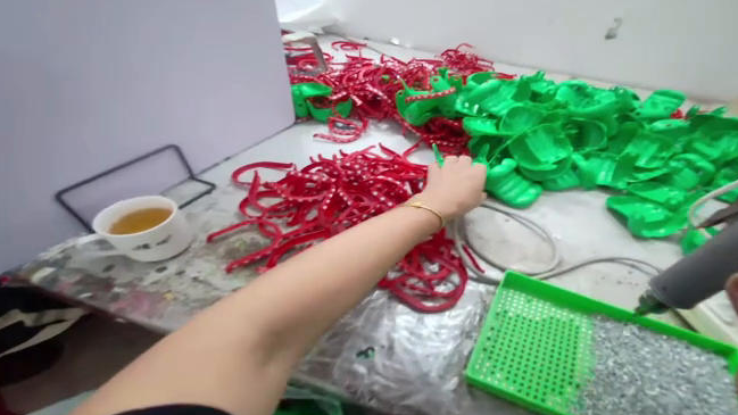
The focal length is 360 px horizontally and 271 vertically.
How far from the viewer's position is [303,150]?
25.80 inches

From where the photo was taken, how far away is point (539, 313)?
398 millimetres

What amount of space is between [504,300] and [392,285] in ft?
0.429

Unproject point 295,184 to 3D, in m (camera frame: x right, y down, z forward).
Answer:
(-0.105, -0.047, 0.548)

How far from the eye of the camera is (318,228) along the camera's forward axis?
475 millimetres

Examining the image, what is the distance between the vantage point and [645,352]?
0.353 m

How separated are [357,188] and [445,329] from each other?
25.2 cm

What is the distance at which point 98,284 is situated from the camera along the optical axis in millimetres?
460

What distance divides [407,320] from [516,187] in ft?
1.021

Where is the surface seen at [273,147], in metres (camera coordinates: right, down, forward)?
(-0.168, -0.146, 0.667)

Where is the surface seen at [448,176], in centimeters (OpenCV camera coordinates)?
(10.0, -5.1, 43.5)

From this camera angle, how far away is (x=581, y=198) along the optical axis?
22.37 inches

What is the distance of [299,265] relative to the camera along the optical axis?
27.1 cm

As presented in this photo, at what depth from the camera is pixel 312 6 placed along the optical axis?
1068mm

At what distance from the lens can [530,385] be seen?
341mm

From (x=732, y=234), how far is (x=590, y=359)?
0.241m
